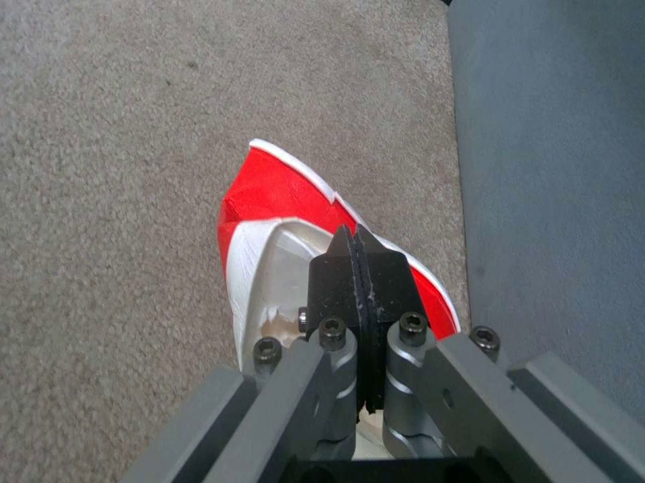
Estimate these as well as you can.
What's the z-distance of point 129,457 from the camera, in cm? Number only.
13.4
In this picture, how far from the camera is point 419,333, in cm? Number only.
9.7
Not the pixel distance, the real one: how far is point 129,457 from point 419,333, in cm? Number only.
12.5
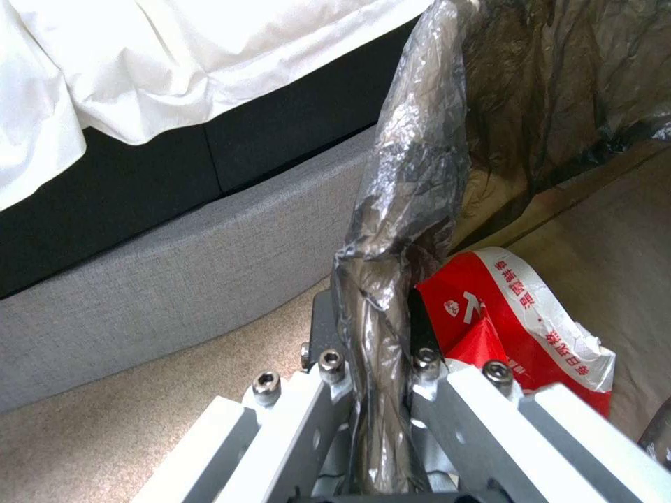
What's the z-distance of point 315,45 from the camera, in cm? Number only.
33.3
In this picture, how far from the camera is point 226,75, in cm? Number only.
31.2
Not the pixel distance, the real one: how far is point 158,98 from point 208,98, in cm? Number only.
4.6
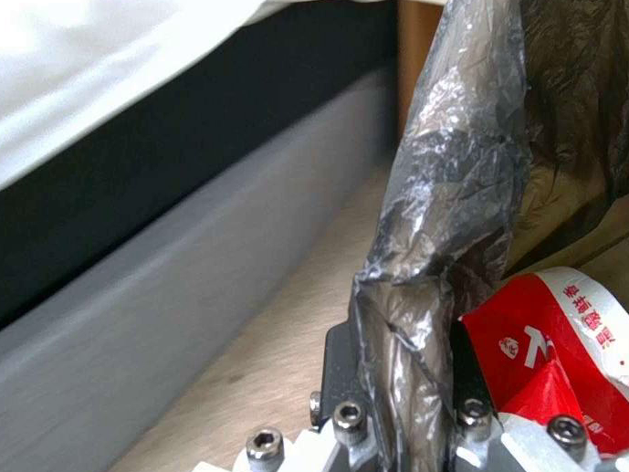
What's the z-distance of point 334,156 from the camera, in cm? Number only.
70.1
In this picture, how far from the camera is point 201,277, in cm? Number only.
50.2
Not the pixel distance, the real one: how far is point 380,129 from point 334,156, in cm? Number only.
12.4
